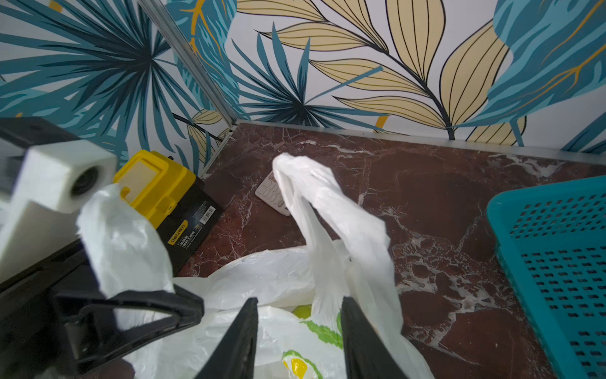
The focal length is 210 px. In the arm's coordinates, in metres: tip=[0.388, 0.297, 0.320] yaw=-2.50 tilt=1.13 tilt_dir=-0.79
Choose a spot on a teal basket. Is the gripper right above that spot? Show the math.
Teal basket: at (548, 221)
Going straight down, the gripper lands at: (356, 345)
Error right in the image ≈ 0.279 m
Error up in the image ≈ 0.124 m
Image right, in the arm's axes = (cos(yaw), sin(yaw)) = (cos(-2.50), sin(-2.50)) = (-0.801, -0.598)
Image up, in the arm's axes = (-sin(yaw), cos(yaw)) = (0.598, -0.801)
Move = error right × image right + error up × image up = 0.279 × (-0.801, -0.598) + 0.124 × (0.598, -0.801) = (-0.149, -0.266) m
Target = tip + move = (0.388, 0.297) + (-0.149, -0.266) = (0.239, 0.031) m
Length of the move = √((-0.149)² + (-0.266)²) = 0.305 m
Lined up (within 0.02 m)? 0.305 ≥ 0.02, so no
